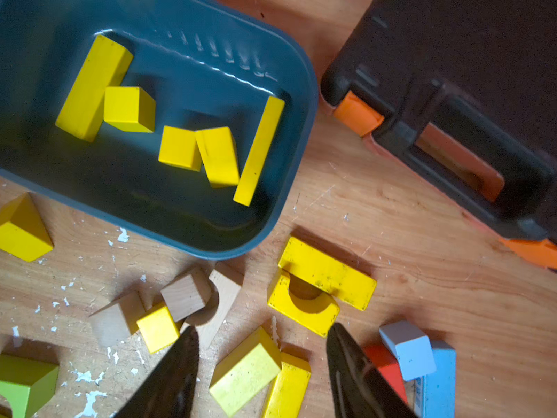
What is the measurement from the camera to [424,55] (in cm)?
18.1

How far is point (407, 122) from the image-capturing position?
18.0 centimetres

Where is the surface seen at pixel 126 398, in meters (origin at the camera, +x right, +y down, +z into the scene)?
(-0.150, 0.174, 0.225)

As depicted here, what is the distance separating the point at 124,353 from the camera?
0.226 meters

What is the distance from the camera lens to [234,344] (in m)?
0.233

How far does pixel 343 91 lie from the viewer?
0.607 ft

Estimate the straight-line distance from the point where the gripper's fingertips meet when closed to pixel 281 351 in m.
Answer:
0.162

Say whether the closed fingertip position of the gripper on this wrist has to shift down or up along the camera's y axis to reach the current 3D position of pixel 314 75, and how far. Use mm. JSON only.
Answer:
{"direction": "up", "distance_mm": 137}

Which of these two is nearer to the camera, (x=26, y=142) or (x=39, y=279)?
(x=26, y=142)

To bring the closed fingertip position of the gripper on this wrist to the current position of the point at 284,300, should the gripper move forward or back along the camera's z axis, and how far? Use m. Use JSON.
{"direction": "forward", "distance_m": 0.111}

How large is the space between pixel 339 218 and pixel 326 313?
0.084 meters

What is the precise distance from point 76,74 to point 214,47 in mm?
141

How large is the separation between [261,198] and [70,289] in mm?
209

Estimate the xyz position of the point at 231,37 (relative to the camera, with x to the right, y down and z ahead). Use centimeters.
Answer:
(-3.8, -12.9, 18.4)

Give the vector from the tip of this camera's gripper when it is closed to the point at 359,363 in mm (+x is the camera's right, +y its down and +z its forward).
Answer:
(28, -6, -25)

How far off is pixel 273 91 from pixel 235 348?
236mm

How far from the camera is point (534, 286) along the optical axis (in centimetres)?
24.7

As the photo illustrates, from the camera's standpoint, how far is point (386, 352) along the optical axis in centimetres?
22.5

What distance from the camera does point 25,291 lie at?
0.725 feet

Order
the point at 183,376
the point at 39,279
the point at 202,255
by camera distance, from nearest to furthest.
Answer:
the point at 183,376 < the point at 202,255 < the point at 39,279

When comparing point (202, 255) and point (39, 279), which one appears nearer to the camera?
point (202, 255)

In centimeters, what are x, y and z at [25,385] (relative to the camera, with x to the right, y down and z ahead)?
(-21.9, 14.2, 19.2)

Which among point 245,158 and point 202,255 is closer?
point 202,255

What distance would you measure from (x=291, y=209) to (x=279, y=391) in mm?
159

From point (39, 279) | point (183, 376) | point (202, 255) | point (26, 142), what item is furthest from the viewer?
point (39, 279)

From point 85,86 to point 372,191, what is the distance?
28.7 centimetres

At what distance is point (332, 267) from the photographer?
22.2cm
